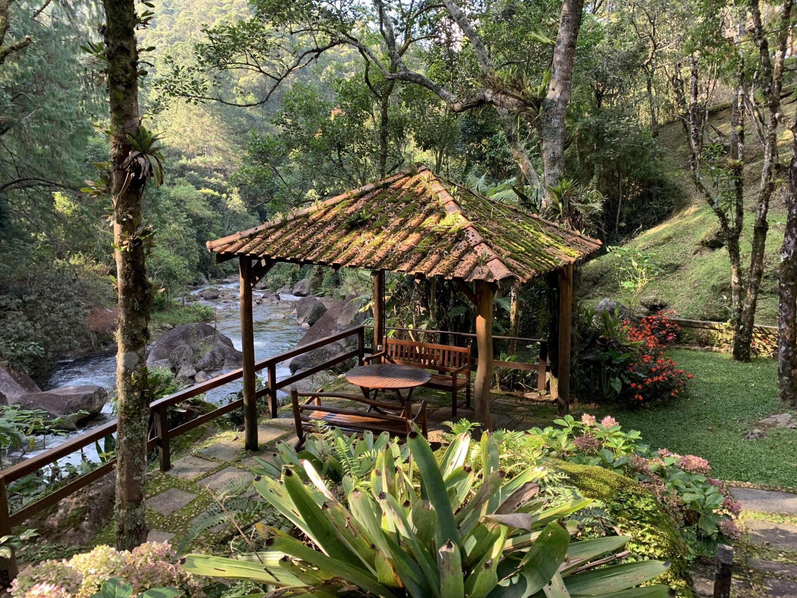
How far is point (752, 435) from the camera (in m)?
5.730
